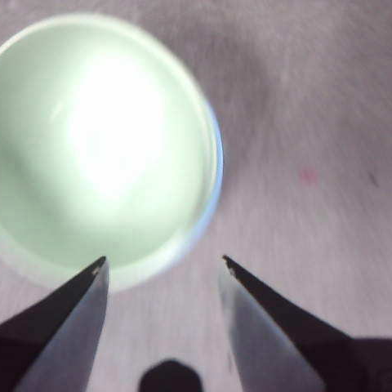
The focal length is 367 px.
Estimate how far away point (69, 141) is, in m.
0.253
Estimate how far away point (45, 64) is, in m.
0.203
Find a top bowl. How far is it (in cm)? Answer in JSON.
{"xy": [90, 139], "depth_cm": 25.3}
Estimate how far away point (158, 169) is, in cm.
24.2
